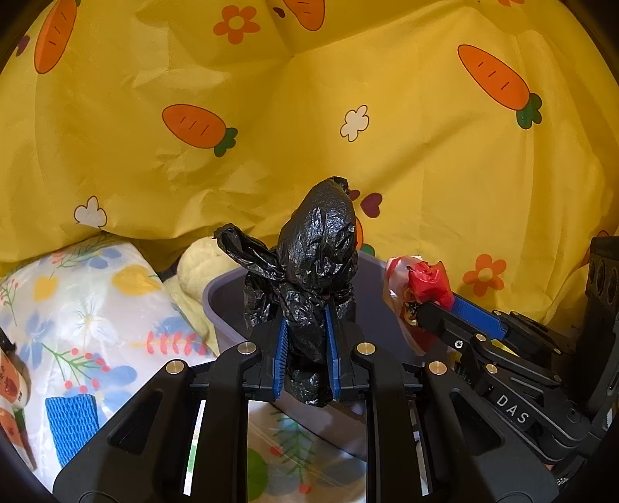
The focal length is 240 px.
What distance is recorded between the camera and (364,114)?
34.9 cm

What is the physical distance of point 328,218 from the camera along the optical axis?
0.11 m

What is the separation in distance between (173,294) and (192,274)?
0.232 ft

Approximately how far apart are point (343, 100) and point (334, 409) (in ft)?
1.46

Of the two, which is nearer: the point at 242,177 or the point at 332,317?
the point at 332,317

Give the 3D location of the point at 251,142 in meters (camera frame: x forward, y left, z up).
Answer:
(0.464, 0.119, 0.223)

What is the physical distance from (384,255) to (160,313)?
0.40 meters

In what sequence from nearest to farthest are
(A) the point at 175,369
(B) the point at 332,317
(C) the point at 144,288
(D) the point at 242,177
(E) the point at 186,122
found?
(A) the point at 175,369 < (B) the point at 332,317 < (C) the point at 144,288 < (E) the point at 186,122 < (D) the point at 242,177

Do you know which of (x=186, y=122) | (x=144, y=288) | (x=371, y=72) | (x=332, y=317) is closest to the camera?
(x=332, y=317)

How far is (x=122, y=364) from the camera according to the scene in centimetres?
17.3

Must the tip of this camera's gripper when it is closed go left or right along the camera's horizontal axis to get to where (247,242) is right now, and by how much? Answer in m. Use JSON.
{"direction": "left", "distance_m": 0.028}

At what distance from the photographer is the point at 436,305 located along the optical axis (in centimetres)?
12.9

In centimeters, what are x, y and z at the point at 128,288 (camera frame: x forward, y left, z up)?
(25.0, 24.3, -5.8)

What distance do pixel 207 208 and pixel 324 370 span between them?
1.482 ft

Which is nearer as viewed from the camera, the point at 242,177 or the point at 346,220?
the point at 346,220

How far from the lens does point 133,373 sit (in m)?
0.17

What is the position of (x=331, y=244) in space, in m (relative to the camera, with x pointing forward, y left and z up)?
(0.104, -0.011, 0.001)

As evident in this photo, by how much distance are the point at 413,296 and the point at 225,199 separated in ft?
1.52

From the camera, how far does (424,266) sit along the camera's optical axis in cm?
13.4

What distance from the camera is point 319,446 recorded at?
0.504 feet

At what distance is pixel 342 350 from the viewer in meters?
0.08

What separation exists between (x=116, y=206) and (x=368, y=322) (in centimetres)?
45.7

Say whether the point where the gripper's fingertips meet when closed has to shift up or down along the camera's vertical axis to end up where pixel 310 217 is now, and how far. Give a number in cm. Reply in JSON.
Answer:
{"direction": "up", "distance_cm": 4.8}

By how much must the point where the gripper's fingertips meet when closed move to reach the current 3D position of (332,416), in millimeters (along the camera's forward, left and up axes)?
(3, -19, -84)

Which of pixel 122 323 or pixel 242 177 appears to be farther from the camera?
pixel 242 177

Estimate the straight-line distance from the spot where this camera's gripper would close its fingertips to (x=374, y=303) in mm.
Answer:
236

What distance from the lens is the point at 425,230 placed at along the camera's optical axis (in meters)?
0.38
